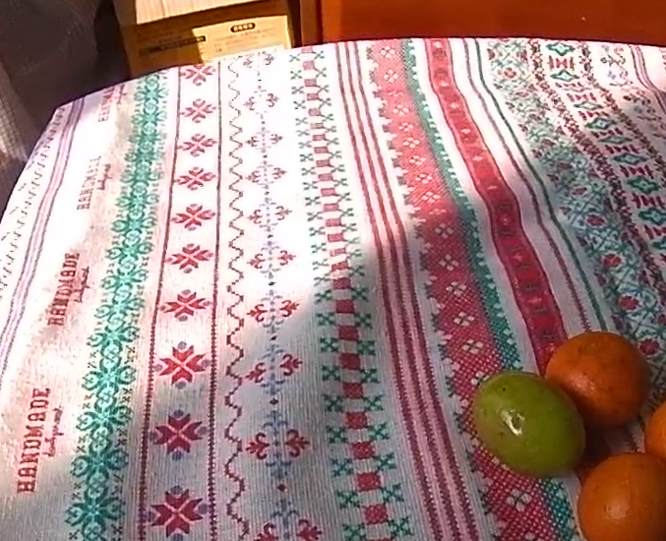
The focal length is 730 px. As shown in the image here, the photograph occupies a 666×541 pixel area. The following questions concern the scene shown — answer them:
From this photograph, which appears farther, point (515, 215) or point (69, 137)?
point (69, 137)

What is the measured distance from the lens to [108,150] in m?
0.345

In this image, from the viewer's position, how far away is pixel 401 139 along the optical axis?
1.123ft

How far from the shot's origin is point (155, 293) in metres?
0.270

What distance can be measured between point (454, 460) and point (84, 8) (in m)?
0.442

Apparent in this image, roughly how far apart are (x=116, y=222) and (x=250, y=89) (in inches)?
4.30

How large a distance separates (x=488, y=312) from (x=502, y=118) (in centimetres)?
13.5

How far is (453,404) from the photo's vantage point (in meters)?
0.224

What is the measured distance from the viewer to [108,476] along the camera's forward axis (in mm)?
207

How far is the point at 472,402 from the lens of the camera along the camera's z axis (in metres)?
0.224

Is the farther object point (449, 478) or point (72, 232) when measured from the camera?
point (72, 232)

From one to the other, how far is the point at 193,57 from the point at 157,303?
1.142 feet

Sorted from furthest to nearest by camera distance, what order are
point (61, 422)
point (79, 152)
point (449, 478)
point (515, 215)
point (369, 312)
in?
1. point (79, 152)
2. point (515, 215)
3. point (369, 312)
4. point (61, 422)
5. point (449, 478)

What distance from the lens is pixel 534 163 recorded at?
321 mm

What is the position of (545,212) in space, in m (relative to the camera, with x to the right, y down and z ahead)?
(0.086, -0.026, 0.296)

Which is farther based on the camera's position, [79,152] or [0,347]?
[79,152]

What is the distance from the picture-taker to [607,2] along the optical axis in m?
0.395

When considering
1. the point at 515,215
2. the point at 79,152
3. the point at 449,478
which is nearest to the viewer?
the point at 449,478

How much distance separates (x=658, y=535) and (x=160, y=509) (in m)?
0.139

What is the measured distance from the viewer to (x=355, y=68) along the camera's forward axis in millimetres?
378

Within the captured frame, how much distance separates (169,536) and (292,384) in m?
0.061

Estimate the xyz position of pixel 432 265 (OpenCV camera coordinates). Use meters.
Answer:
(0.037, -0.002, 0.273)

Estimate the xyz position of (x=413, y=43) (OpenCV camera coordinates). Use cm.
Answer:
(4.0, -12.4, 38.2)
